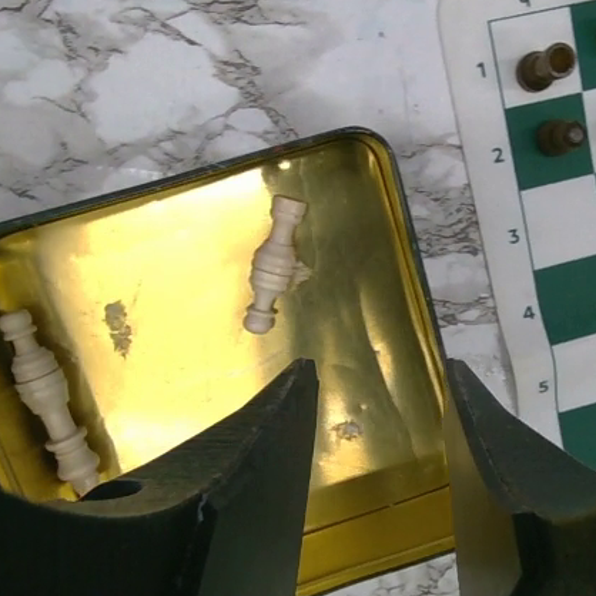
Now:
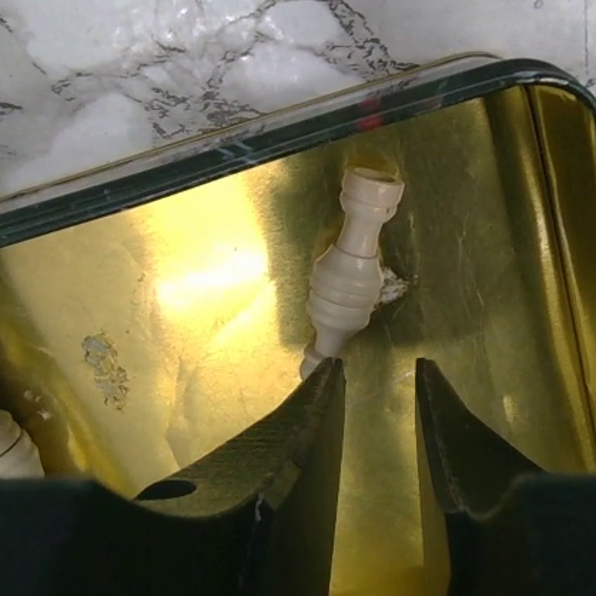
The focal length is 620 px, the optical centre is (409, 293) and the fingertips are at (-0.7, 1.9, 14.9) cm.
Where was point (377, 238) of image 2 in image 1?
[292, 235]
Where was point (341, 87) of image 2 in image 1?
[267, 146]
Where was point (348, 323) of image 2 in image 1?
[277, 286]
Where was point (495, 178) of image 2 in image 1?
[359, 203]
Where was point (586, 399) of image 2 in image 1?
[429, 350]
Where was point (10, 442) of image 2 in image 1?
[52, 368]
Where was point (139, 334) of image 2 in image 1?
[142, 301]
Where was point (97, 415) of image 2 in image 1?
[109, 360]
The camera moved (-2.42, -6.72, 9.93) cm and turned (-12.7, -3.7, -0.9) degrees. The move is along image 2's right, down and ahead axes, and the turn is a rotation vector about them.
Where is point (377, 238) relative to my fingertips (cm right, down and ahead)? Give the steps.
In image 1: (292, 235)
Lens distortion: small
With the camera's turn undone = (292, 235) rotated by (12.7, 3.7, 0.9) degrees = (331, 91)
Shift in y = 91 − 238 = -147 px
Pixels from centre = 91 − 293 = -202 px
Depth = (focal length × move down − pixels from centre × move ahead) / shift = (620 × (-6.72) − (-202) × 9.93) / (-147) = (-4166.4 − (-2005.86)) / (-147) = -2160.54 / (-147) = 14.7 cm
Right of the camera = (x − centre x) × depth / focal length = (377 − 409) × 14.7 / 620 = -0.8 cm
Down from the camera = (y − centre y) × depth / focal length = (238 − 293) × 14.7 / 620 = -1.3 cm
From the fingertips = (right, down, depth) − fingertips = (-0.8, -1.3, 14.7) − (-0.7, 1.9, 14.9) = (-0.1, -3.2, -0.2) cm
Would closing now pinch that exact spot? no
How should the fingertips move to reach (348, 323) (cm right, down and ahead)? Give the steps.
In image 1: (277, 286)
Lens distortion: small
With the camera's turn undone = (277, 286) rotated by (12.7, 3.7, 0.9) degrees = (317, 145)
Shift in y = 145 − 323 = -178 px
Pixels from centre = 145 − 293 = -148 px
Depth = (focal length × move down − pixels from centre × move ahead) / shift = (620 × (-6.72) − (-148) × 9.93) / (-178) = (-4166.4 − (-1469.64)) / (-178) = -2696.76 / (-178) = 15.2 cm
Right of the camera = (x − centre x) × depth / focal length = (348 − 409) × 15.2 / 620 = -1.5 cm
Down from the camera = (y − centre y) × depth / focal length = (323 − 293) × 15.2 / 620 = 0.7 cm
From the fingertips = (right, down, depth) − fingertips = (-1.5, 0.7, 15.2) − (-0.7, 1.9, 14.9) = (-0.8, -1.2, 0.3) cm
Would closing now pinch that exact spot? maybe
